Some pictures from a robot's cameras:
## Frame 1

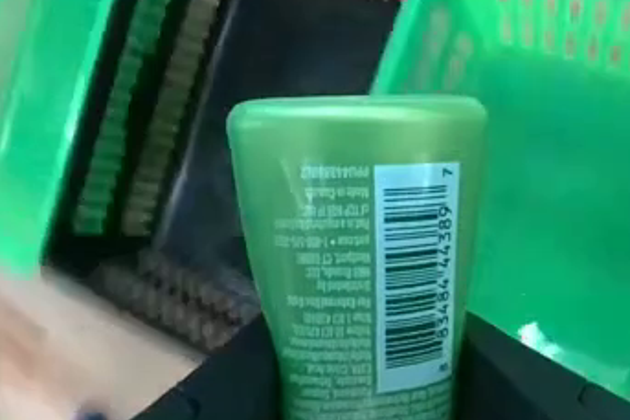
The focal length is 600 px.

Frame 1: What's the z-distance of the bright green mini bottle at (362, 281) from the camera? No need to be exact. 3 in
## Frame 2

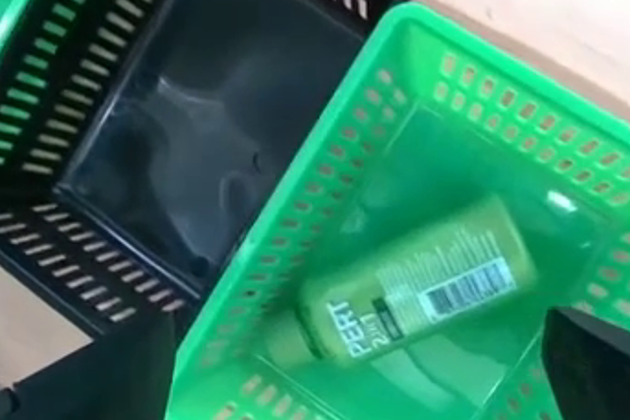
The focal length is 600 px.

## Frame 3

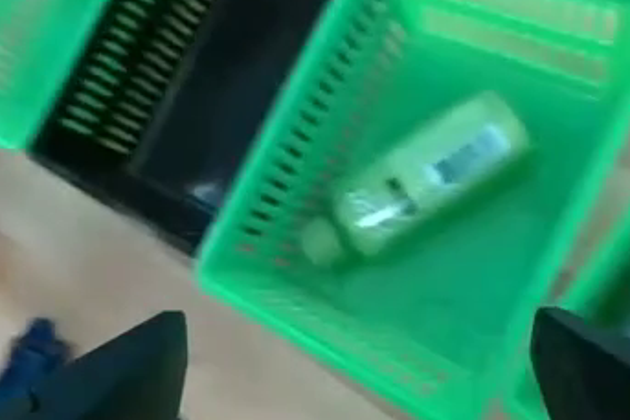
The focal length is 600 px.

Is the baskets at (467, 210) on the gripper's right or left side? Right
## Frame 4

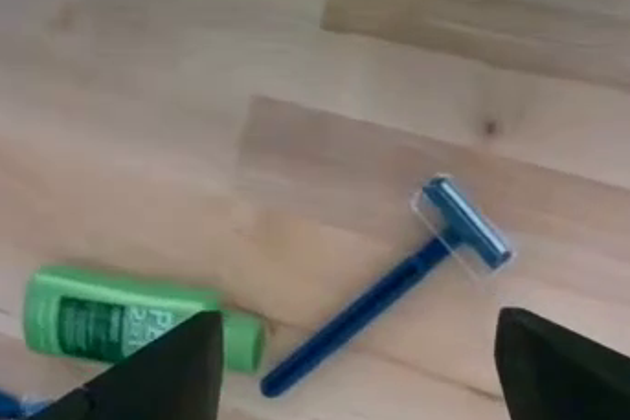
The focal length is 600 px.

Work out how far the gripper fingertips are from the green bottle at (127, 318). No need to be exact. 6 in
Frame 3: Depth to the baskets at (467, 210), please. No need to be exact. 9 in
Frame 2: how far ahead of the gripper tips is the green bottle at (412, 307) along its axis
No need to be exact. 3 in
